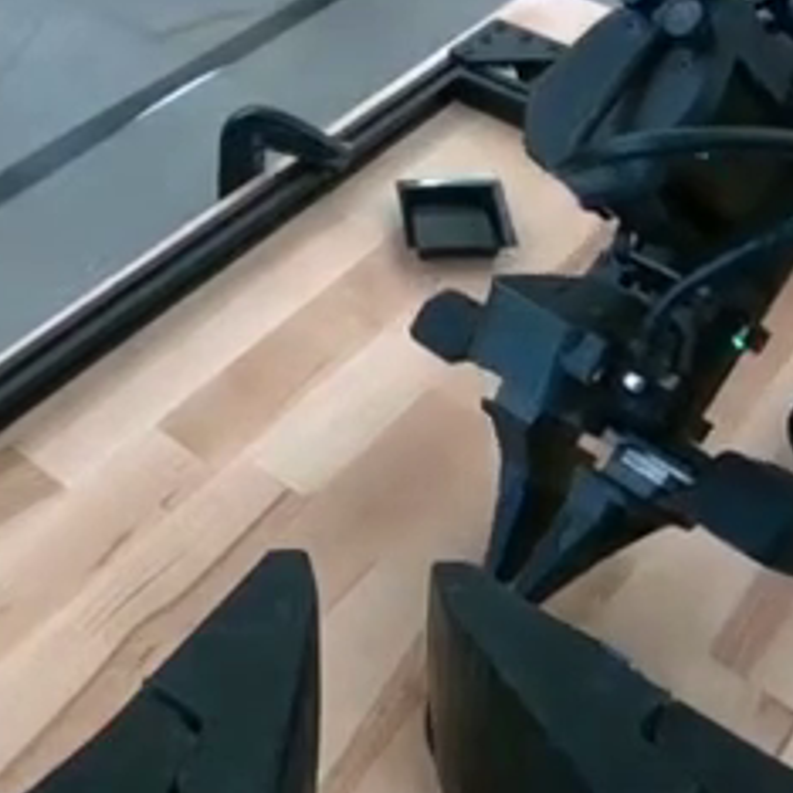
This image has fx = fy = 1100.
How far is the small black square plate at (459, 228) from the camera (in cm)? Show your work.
Real size ≈ 6.1 cm
Edges: (403, 221), (508, 215)
Size in the image = √((508 - 403)² + (221 - 215)²) = 105 px
Distance = focal length · real size / size in the image = 1100 · 6.1 / 105 = 63.9 cm
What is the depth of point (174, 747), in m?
0.068
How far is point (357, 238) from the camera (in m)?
0.636
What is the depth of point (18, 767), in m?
0.422
